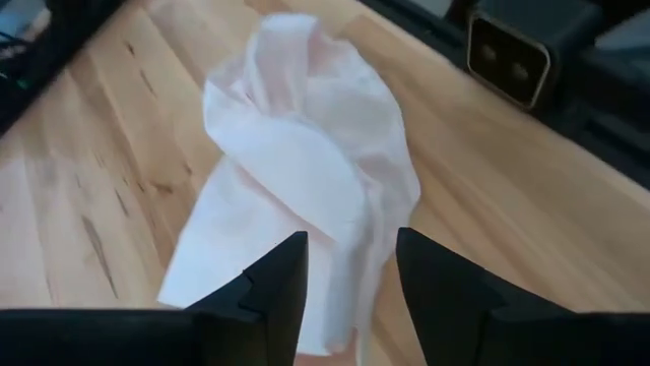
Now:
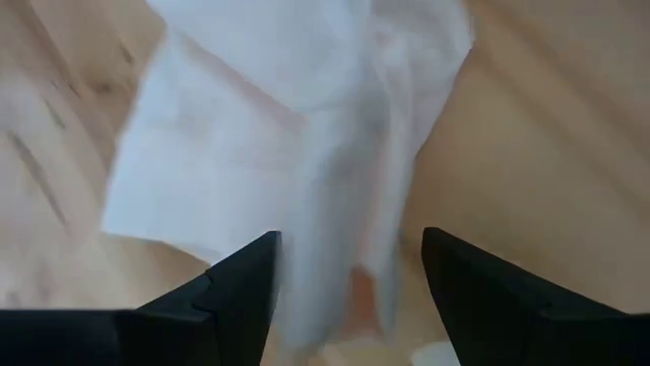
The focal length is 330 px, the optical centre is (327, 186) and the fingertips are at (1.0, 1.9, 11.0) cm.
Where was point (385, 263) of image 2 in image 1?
[364, 327]
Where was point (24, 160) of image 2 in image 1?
[93, 242]
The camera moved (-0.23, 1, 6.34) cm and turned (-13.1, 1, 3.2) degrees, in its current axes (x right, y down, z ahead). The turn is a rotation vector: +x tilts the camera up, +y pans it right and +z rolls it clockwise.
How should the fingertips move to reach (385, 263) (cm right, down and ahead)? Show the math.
In image 1: (364, 327)
Lens distortion: small
Corrected for the turn = (364, 327) rotated by (13.1, -1, -3.2) degrees = (361, 242)
Shift in x = 361 - 385 = -24 px
Pixels from centre = 361 - 327 = 34 px
Depth = (focal length * move right - pixels from centre * move ahead) / shift = (330 * (-0.23) - 34 * 6.34) / (-24) = (-75.9 - 215.56) / (-24) = -291.46 / (-24) = 12.1 cm
Right of the camera = (x - centre x) * depth / focal length = (385 - 327) * 12.1 / 330 = 2.1 cm
Down from the camera = (y - centre y) * depth / focal length = (263 - 186) * 12.1 / 330 = 2.8 cm
From the fingertips = (right, down, depth) - fingertips = (2.1, 2.8, 12.1) - (1.0, 1.9, 11.0) = (1.1, 0.9, 1.1) cm
Is that point where the fingertips would close? maybe
